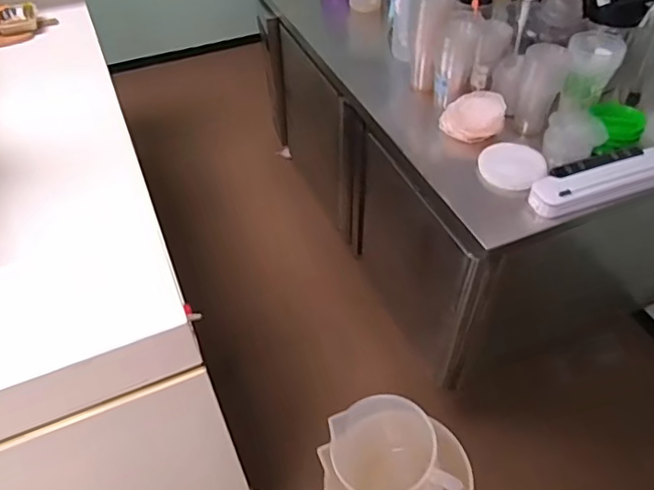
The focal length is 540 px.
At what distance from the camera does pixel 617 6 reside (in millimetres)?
1263

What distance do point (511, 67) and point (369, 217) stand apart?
1.877 feet

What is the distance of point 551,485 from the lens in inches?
49.43

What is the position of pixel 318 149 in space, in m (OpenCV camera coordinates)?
(-0.031, -0.342, 1.932)

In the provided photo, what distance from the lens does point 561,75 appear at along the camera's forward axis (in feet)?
3.85

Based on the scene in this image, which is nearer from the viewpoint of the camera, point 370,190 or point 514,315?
point 514,315

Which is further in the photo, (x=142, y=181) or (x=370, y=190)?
(x=370, y=190)

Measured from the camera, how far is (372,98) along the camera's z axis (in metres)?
1.79

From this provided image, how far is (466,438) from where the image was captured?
1401 millimetres

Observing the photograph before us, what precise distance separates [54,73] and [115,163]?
488 mm

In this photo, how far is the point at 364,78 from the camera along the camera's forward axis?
69.76 inches

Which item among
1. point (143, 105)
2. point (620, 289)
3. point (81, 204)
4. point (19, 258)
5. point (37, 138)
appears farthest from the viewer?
point (143, 105)

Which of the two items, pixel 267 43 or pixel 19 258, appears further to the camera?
pixel 267 43

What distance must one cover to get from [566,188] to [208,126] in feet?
6.15

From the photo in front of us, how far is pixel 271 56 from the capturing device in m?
1.95

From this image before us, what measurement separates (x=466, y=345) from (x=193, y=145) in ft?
5.58

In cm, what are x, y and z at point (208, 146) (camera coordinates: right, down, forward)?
(-56.5, -47.2, 255.9)

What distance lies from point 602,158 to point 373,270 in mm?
730

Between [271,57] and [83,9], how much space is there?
0.66 metres

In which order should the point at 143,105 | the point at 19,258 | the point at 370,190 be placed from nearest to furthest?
1. the point at 19,258
2. the point at 370,190
3. the point at 143,105

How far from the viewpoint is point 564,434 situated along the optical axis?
4.045 ft

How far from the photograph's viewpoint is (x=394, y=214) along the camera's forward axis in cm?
142.9

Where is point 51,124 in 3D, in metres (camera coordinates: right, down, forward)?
(-0.696, -0.303, 1.356)
